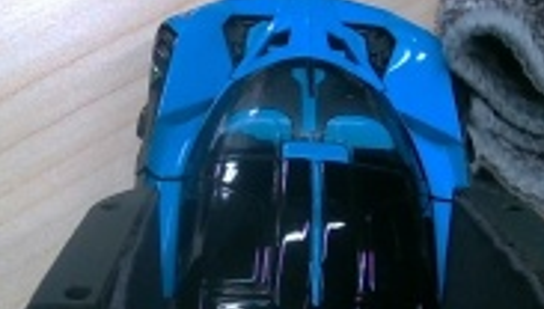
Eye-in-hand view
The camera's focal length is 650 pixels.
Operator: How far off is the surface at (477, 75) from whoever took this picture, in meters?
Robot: 0.130
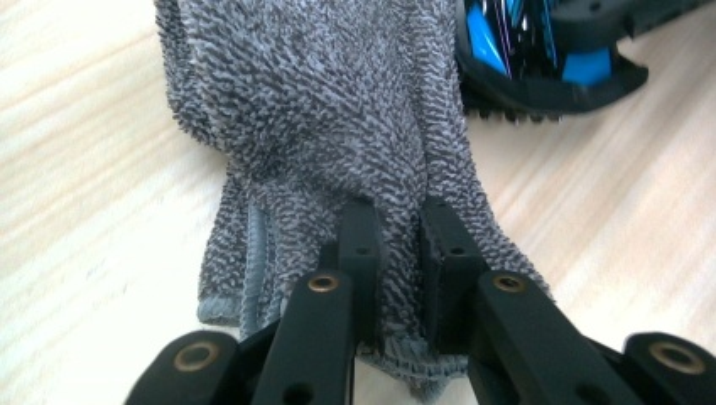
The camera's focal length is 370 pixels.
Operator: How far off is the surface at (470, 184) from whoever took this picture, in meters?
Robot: 0.096
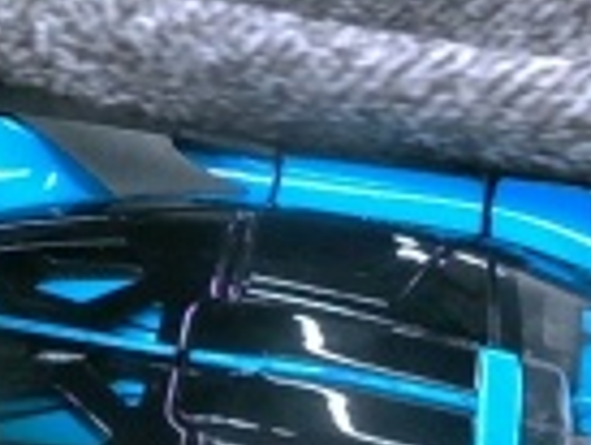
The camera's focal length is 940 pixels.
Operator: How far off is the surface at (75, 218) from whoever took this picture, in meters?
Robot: 0.103
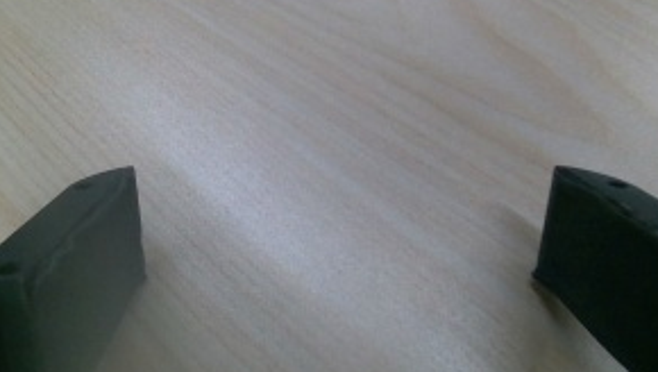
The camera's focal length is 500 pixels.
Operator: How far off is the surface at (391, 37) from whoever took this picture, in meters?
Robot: 0.131
